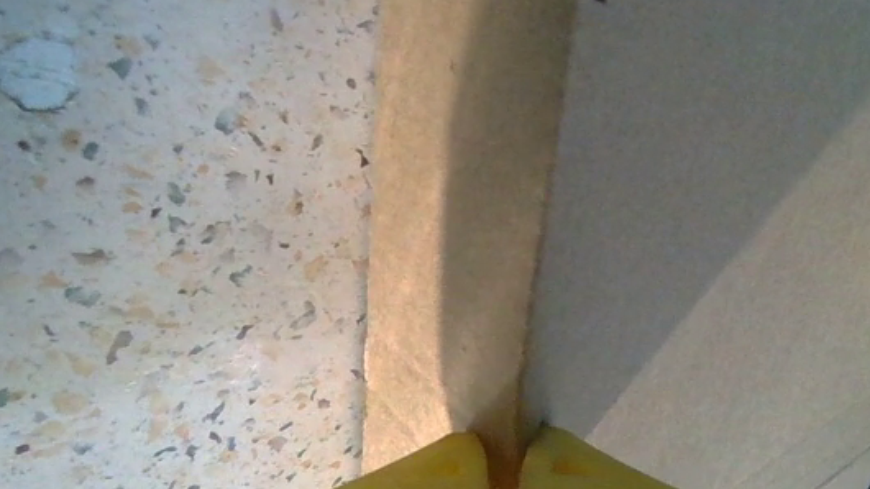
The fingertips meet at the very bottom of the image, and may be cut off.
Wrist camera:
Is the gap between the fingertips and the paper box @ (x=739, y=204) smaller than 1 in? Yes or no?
No
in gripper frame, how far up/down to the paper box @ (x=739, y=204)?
Up 1.2 in
